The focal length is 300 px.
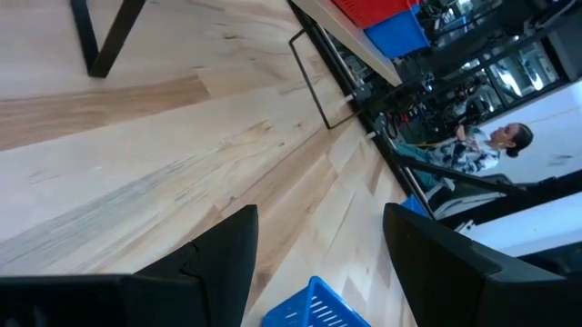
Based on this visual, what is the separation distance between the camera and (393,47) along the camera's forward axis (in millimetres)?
431

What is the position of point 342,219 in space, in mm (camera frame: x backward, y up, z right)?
(-436, -78, 72)

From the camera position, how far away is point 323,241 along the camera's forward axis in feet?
1.214

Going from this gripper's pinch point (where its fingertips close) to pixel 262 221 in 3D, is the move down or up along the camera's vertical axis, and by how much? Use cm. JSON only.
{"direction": "down", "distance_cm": 3.6}

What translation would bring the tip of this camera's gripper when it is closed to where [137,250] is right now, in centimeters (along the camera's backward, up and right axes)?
(-8.2, -3.6, -11.2)

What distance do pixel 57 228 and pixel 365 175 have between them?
1.713 ft

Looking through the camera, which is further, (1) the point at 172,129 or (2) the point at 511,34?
(2) the point at 511,34

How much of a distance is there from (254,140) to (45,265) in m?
0.230

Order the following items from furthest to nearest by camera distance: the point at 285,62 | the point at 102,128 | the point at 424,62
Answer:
the point at 424,62 > the point at 285,62 > the point at 102,128

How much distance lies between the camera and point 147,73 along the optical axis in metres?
0.265

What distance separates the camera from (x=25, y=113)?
0.175 metres

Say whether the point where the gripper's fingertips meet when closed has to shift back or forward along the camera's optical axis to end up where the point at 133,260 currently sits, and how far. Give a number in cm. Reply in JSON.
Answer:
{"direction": "forward", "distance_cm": 7.6}

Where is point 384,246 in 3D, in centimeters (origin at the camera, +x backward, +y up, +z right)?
(-51.6, -14.1, 15.9)

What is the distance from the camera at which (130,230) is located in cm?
19.3

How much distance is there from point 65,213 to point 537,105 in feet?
14.568

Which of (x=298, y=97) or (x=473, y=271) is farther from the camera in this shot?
(x=298, y=97)

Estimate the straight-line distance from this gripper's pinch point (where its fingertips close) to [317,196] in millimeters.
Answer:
302

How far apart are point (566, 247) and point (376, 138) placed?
3848 millimetres

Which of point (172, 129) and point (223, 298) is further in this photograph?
point (172, 129)

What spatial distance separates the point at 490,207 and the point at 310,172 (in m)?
0.573

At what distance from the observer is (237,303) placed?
0.081 m

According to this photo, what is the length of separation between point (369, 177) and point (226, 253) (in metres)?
0.575

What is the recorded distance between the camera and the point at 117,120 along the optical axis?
0.221 m

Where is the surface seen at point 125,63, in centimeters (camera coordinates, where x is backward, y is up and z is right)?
(-25.0, 8.9, -14.4)

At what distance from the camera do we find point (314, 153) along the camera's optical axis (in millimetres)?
462

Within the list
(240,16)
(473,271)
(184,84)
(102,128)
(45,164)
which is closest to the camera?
(473,271)

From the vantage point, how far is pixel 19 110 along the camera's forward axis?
17.3 centimetres
